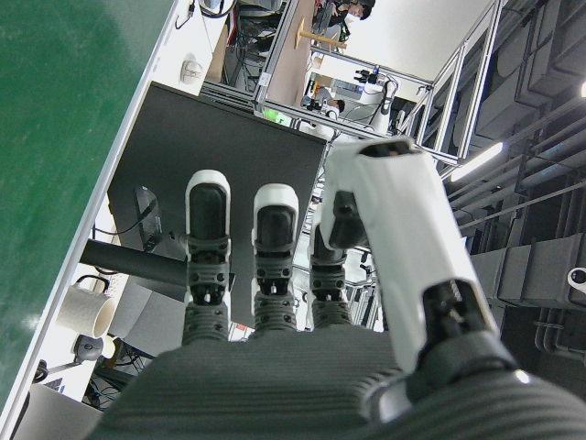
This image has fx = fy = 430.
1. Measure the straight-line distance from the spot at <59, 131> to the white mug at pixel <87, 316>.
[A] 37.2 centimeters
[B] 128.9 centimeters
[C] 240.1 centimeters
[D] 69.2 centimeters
D
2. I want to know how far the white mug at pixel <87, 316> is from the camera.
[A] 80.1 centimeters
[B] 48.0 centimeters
A
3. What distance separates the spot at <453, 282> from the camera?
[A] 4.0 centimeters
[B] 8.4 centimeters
B
